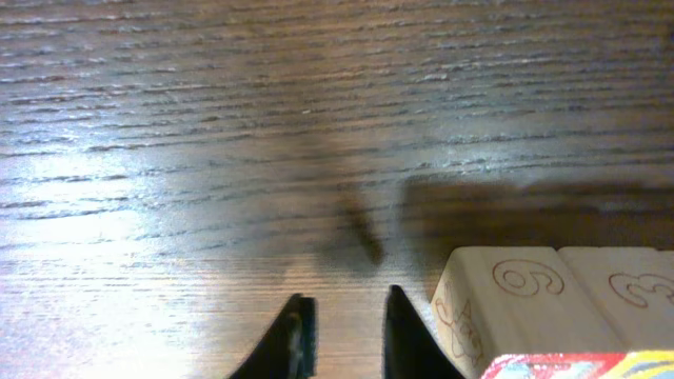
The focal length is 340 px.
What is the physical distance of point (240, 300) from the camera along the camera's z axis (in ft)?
0.352

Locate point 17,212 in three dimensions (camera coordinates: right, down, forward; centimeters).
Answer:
(-7.7, 0.5, 8.2)

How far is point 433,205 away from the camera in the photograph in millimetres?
85

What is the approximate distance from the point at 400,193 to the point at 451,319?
37 mm

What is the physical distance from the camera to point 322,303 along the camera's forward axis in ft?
0.360

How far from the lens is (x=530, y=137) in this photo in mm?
74

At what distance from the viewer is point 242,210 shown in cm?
8.4

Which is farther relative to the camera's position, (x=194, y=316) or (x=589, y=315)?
(x=194, y=316)

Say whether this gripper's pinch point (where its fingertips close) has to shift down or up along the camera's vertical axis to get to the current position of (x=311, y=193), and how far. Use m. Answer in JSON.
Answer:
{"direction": "up", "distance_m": 0.033}

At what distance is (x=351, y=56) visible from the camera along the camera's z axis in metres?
0.062

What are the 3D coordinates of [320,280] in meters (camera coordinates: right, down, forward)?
(-0.005, 0.027, 0.102)

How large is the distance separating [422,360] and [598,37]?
0.220 ft

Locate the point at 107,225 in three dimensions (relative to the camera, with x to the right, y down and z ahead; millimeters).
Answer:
(-58, 9, 86)

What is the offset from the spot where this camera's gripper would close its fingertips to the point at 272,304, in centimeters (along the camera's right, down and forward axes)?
(-2.0, 0.3, 1.4)

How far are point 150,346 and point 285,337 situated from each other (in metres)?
0.082

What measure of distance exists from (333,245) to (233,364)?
0.260 ft

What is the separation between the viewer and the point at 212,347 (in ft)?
0.412

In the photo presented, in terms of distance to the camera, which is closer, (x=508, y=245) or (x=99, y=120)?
(x=99, y=120)

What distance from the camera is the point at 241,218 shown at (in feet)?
0.281

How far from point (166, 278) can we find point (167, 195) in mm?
33

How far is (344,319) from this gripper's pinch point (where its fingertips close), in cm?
2.4

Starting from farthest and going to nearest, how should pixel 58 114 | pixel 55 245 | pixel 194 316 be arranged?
pixel 194 316, pixel 55 245, pixel 58 114

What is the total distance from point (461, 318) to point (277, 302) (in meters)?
0.056

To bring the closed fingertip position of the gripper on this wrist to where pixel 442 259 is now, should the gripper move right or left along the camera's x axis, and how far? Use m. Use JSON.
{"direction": "right", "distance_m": 0.031}

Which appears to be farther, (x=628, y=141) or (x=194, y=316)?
(x=194, y=316)

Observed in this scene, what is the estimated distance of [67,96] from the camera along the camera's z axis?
6.4 centimetres

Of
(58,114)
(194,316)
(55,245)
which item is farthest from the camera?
(194,316)
